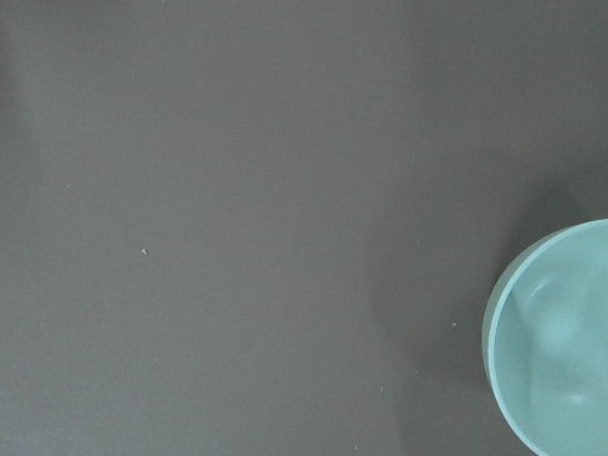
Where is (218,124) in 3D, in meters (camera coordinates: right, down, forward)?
(-0.049, -0.059, 0.328)

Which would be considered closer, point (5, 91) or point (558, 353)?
point (5, 91)

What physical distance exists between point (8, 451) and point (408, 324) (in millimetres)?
243

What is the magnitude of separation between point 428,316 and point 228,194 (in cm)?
13.8

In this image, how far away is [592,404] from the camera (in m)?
0.343

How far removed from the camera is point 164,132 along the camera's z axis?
1.072 feet

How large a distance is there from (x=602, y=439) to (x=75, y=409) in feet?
0.983

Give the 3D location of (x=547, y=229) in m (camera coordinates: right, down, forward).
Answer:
(0.145, 0.001, 0.344)

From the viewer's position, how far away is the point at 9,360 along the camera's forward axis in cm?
33.4

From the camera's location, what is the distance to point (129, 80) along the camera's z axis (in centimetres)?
32.3

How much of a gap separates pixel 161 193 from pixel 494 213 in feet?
0.638

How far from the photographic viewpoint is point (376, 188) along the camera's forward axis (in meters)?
0.336

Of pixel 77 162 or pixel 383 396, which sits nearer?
pixel 77 162

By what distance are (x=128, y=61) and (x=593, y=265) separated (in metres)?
0.295

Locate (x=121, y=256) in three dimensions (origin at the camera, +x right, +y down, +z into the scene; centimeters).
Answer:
(-10.4, 1.6, 33.2)

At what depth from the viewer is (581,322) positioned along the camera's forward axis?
0.348m

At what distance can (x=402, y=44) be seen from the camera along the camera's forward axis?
32.9cm

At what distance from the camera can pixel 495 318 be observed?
1.012 ft

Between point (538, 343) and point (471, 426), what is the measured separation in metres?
0.064

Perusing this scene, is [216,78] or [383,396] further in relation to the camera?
[383,396]

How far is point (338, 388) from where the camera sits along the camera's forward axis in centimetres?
34.6
